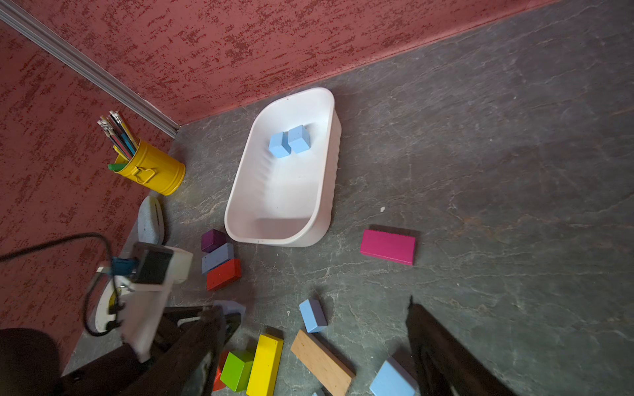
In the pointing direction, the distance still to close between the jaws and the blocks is 10.9 centimetres.
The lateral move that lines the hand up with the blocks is 0.2 centimetres left.
